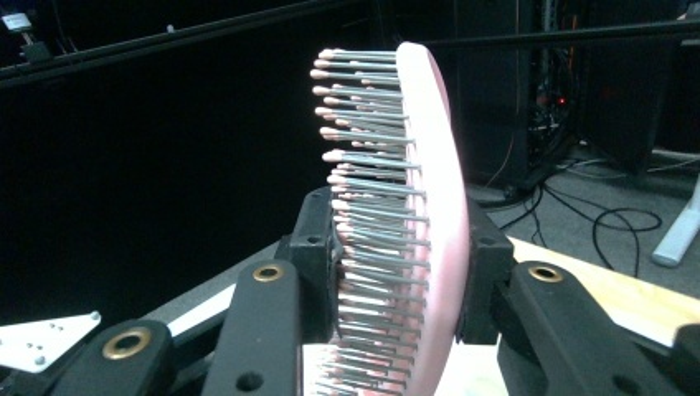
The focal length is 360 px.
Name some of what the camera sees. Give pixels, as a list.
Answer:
- hairbrush (425, 188)

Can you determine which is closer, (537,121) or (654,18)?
(654,18)

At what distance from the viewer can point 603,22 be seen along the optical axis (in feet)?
4.735

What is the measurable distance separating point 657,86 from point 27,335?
5.849ft

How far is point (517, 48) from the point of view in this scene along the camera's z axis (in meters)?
1.056

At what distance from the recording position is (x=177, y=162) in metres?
1.100

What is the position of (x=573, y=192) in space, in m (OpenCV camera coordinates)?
(1.046, -0.024, 1.664)

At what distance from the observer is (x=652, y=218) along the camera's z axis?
4.609ft

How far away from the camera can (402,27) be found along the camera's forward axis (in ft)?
4.601

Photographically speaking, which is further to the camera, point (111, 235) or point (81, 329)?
point (111, 235)

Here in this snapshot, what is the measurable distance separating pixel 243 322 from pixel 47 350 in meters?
0.311

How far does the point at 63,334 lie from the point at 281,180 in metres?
1.099

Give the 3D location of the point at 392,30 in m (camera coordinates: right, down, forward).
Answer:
(0.166, -0.651, 1.395)

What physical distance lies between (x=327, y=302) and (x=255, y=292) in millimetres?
19

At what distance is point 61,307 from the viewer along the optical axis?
99.8 cm

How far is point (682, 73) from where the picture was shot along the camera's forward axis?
4.558ft

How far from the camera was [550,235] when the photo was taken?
1.453 metres

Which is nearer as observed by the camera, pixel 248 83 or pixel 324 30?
pixel 248 83
